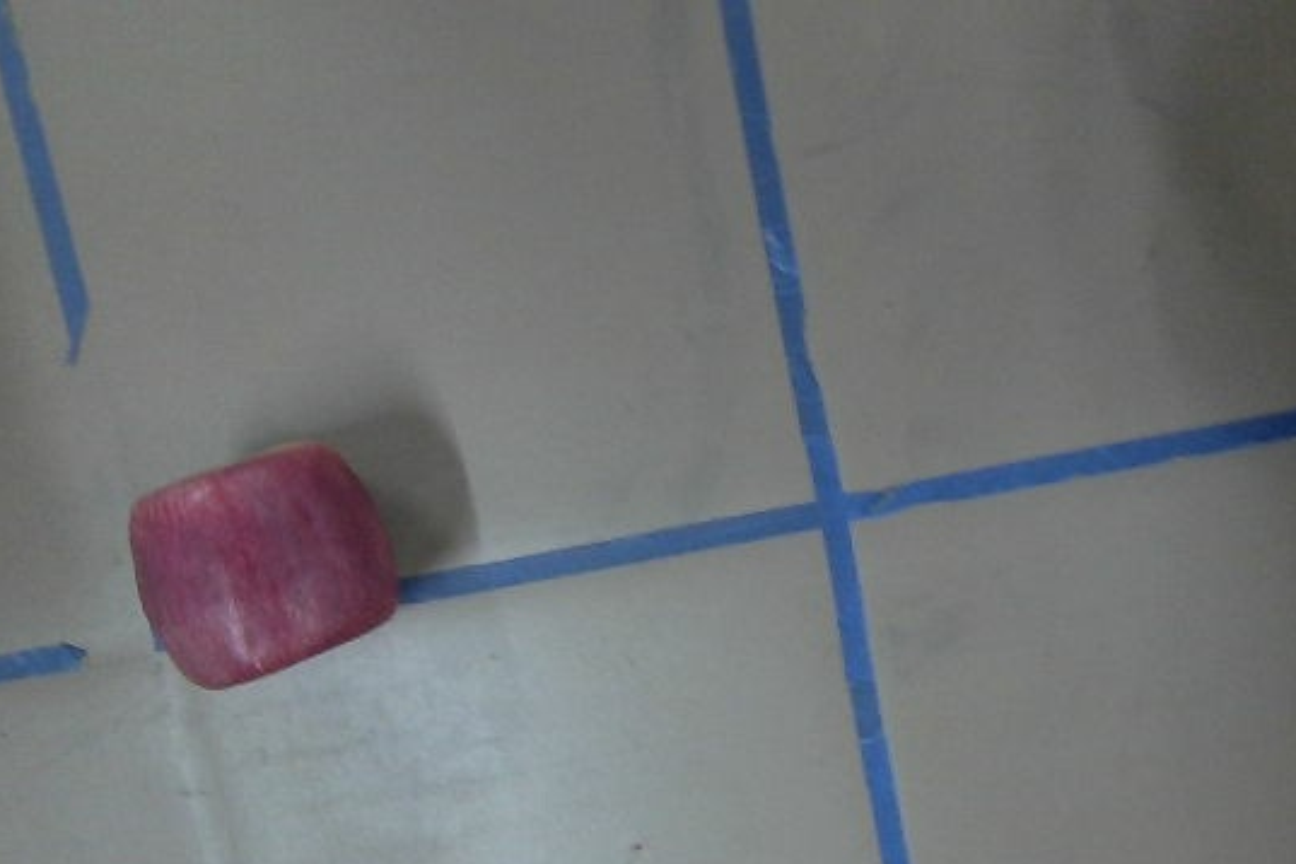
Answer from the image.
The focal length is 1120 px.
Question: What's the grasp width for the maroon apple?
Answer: 7 cm

